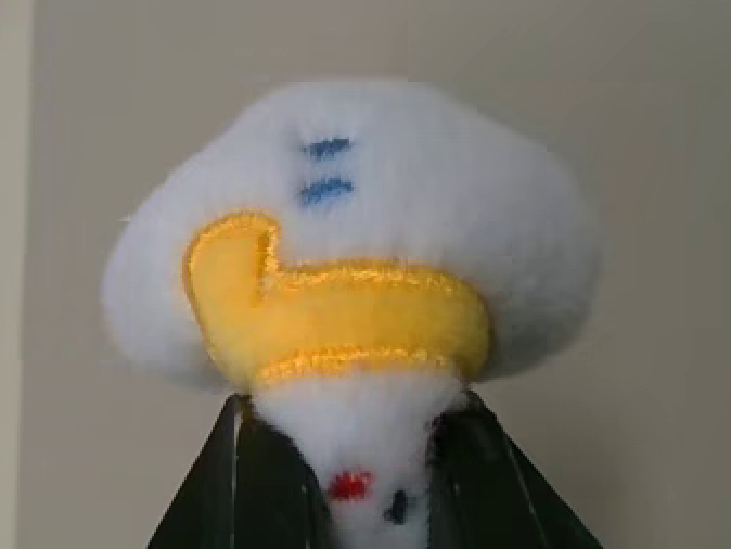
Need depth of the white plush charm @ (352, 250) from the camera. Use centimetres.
7.5
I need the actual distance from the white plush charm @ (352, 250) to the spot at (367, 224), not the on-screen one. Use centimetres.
0.3
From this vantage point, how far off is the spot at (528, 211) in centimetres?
8.2
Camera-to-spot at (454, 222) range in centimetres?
7.8
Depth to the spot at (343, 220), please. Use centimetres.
7.6
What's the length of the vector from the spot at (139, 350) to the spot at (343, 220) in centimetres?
3.0
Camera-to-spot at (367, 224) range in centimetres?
7.6
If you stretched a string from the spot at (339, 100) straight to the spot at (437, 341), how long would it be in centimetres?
2.6
